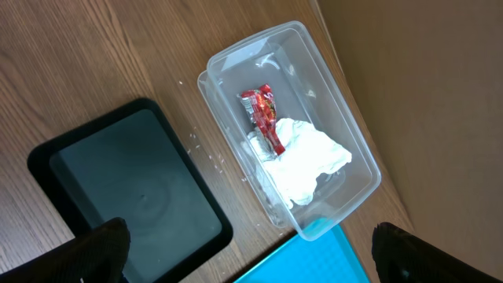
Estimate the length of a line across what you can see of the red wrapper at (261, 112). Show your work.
Actual size ~ 12.6 cm
Edges: (254, 89), (276, 153)
Apparent size = sqrt((276 - 254)**2 + (153 - 89)**2) = 68 px
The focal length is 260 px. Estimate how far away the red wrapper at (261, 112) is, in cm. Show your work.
Distance from the camera = focal length * actual size / apparent size = 260 * 12.6 / 68 = 48.2 cm
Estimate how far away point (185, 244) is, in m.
0.424
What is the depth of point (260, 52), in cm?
47.3
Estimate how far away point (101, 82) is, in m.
0.405
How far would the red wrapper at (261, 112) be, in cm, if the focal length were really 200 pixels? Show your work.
Distance from the camera = focal length * actual size / apparent size = 200 * 12.6 / 68 = 37.1 cm
